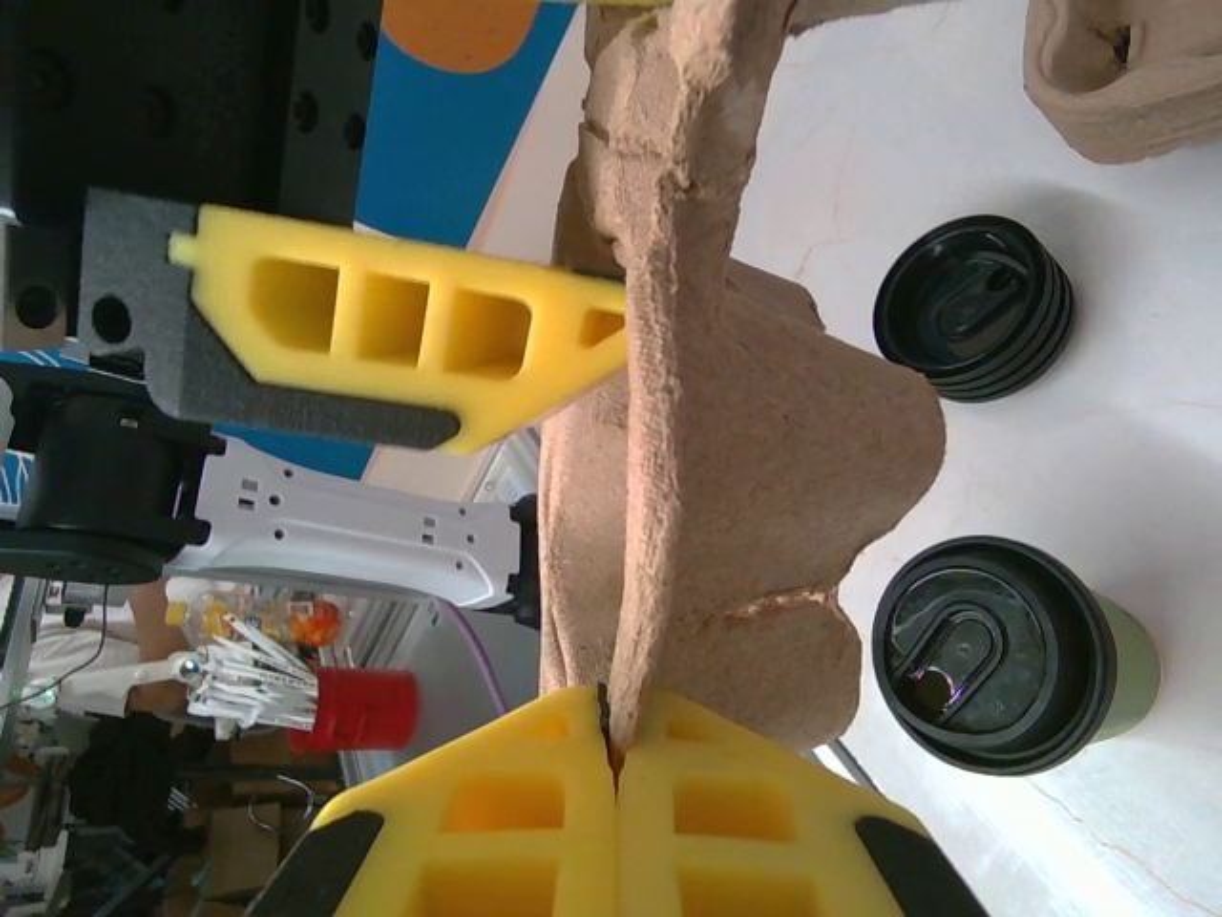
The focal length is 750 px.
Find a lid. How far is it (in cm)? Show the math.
Pixel: (995, 654)
Endpoints: (994, 539), (994, 770)
Size in the image = 770 - 539 = 231 px
Actual size ≈ 8.4 cm
Distance = focal length × actual size / size in the image = 750 × 8.4 / 231 = 27.3 cm
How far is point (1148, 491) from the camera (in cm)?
34.7
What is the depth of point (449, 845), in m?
0.059
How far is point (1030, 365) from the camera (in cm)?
37.5
